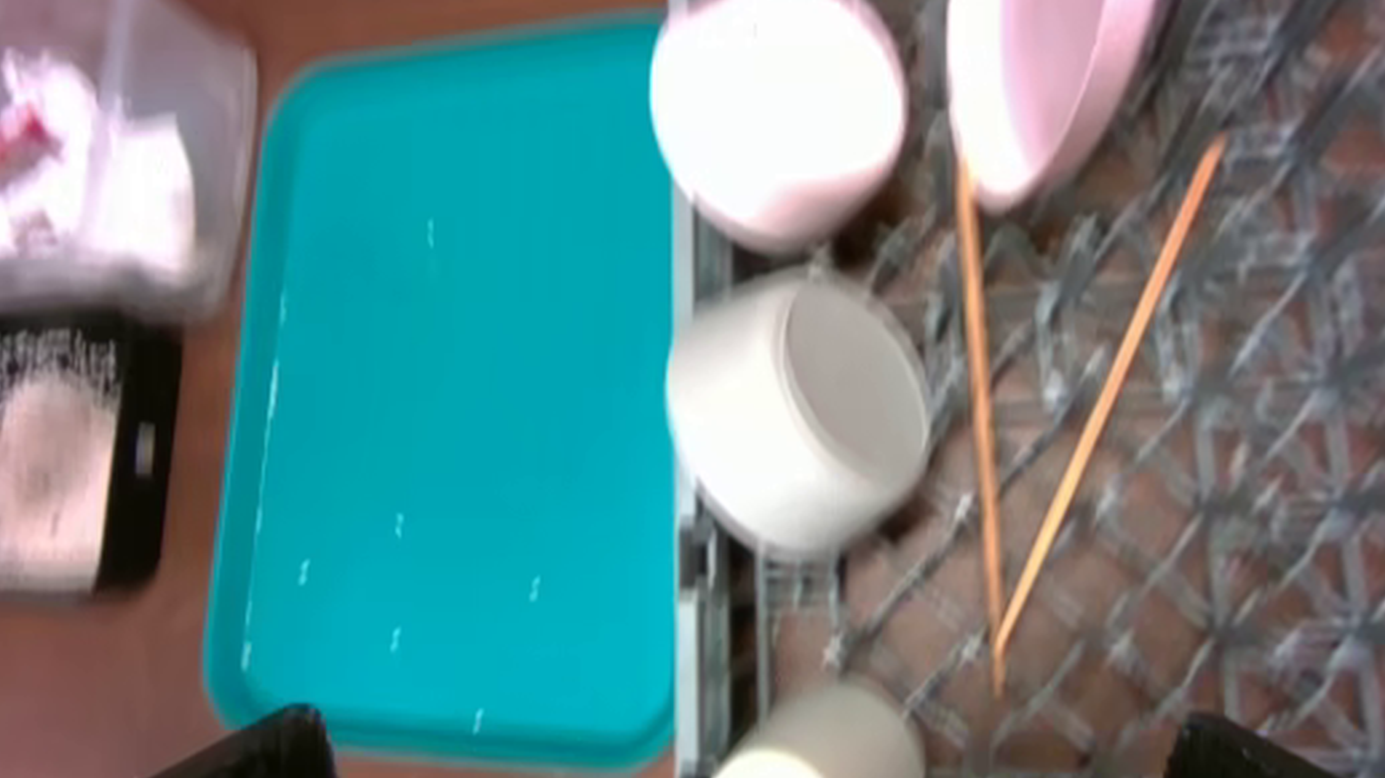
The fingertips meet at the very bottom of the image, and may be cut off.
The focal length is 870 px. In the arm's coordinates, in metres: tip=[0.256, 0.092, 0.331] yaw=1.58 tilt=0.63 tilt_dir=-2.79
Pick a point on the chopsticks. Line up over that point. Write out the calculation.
Chopsticks: at (979, 389)
Spot straight below the gripper: (916, 621)
Gap right in the picture ≈ 0.033 m
Gap up in the picture ≈ 0.108 m
Picture right, in the arm's axes = (cos(yaw), sin(yaw)) = (cos(1.58), sin(1.58)) = (-0.009, 1.000)
Picture up, in the arm's axes = (-sin(yaw), cos(yaw)) = (-1.000, -0.009)
Move = gap right · picture right + gap up · picture up = 0.033 · (-0.009, 1.000) + 0.108 · (-1.000, -0.009) = (-0.108, 0.032) m
Target = tip + move = (0.256, 0.092) + (-0.108, 0.032) = (0.148, 0.124) m
Length of the move = √((-0.108)² + 0.032²) = 0.113 m
Already lined up (within 0.02 m)? 0.113 ≥ 0.02, so no
